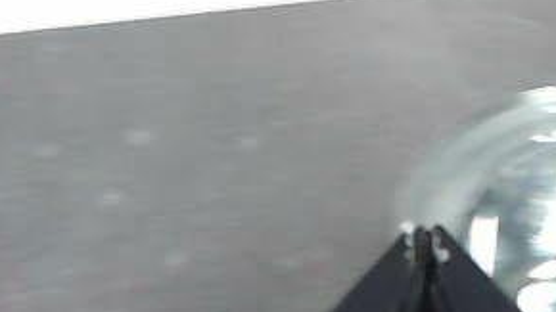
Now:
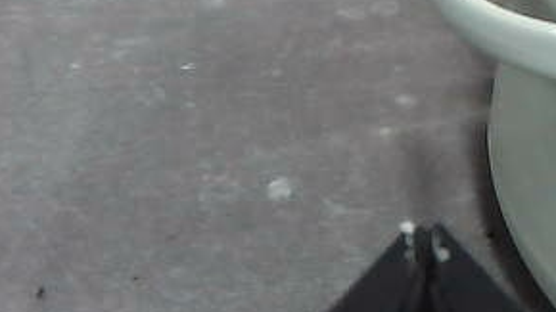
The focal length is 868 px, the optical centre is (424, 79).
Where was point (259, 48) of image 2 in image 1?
[210, 306]
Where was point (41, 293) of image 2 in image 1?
out of view
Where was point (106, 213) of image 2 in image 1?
out of view
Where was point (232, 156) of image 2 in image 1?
out of view
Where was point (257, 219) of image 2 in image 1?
out of view
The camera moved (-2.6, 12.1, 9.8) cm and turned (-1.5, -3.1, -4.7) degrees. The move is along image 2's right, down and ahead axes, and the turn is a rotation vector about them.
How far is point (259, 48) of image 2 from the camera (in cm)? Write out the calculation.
In image 1: (210, 306)
Lens distortion: small
Without the rotation = (210, 306) rotated by (1.5, 3.1, 4.7) degrees = (244, 263)
Disparity in y = 263 − 48 = 215 px
Pixels from centre = 263 − 79 = 184 px
Depth = (focal length × move down − pixels from centre × move ahead) / disparity = (868 × 12.1 − 184 × 9.8) / 215 = (10502.8 − 1803.2) / 215 = 8699.6 / 215 = 40.5 cm
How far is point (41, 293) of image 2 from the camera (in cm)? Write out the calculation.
In image 1: out of view, so can't triangulate
Depth by eye ≈ 27.6 cm
